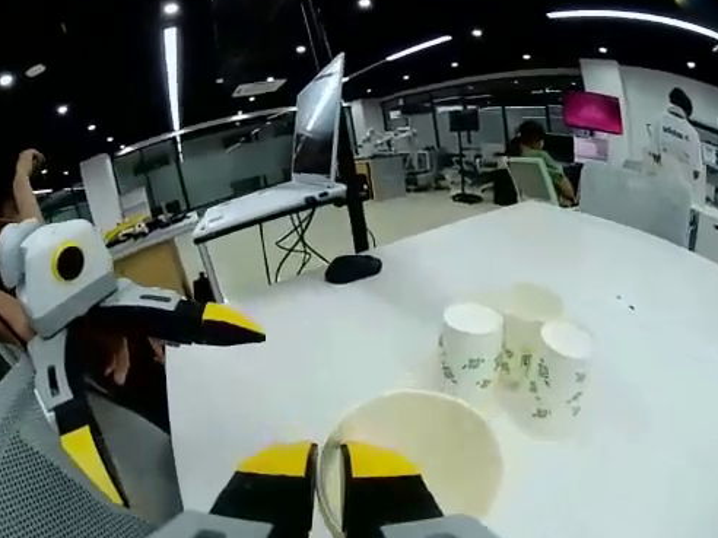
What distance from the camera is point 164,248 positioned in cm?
166.7

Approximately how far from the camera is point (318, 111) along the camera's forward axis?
56.3 centimetres

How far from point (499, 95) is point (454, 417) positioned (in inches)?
232.41

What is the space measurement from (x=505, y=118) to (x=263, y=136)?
4.476 metres

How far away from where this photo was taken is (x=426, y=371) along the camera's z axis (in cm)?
30.6

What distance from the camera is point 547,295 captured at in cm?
25.7

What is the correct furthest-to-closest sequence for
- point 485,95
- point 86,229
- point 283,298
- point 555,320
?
1. point 485,95
2. point 283,298
3. point 555,320
4. point 86,229

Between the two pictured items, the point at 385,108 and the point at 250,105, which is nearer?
the point at 250,105

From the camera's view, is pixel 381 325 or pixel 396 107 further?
pixel 396 107

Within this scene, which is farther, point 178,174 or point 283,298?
point 178,174

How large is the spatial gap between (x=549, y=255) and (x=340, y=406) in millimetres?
521

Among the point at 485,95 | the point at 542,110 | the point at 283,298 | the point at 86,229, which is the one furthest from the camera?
the point at 485,95

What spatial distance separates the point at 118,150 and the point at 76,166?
105.0 cm

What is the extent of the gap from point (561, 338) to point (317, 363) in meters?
0.256

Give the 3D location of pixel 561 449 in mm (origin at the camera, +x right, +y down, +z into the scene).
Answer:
(176, 143, 183)

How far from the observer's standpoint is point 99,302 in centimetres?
16.8

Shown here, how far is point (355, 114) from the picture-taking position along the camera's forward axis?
5609 mm

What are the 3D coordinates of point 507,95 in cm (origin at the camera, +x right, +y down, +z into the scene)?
(266.4, -308.3, 433.2)

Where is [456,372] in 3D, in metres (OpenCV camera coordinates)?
(0.082, 0.084, 0.236)

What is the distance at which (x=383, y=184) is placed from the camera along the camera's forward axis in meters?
4.997

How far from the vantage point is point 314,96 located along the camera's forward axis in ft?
1.961

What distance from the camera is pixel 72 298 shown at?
139 millimetres

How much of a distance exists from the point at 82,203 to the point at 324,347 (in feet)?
22.905
